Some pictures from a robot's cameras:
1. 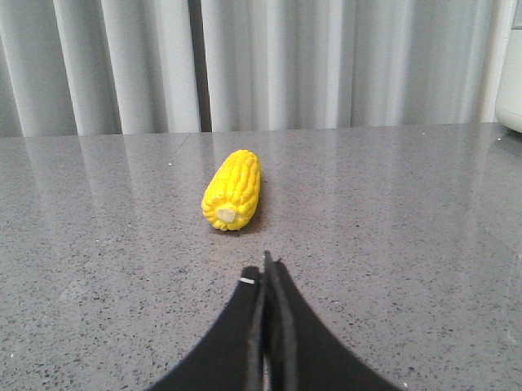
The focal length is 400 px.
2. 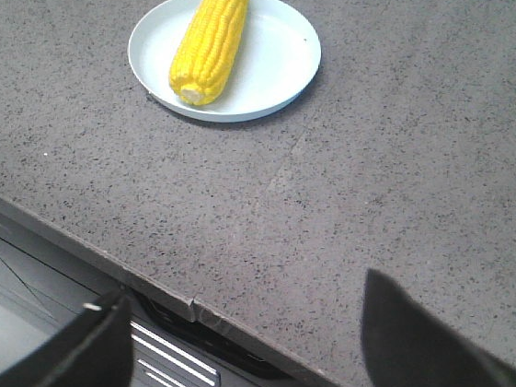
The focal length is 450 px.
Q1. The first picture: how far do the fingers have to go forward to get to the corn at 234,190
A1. 0.246 m in the pointing direction.

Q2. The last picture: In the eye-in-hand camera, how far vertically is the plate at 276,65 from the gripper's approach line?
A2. 0.034 m up.

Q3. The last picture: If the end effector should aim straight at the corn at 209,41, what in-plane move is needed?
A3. Correction is 0.033 m left and 0.059 m up.

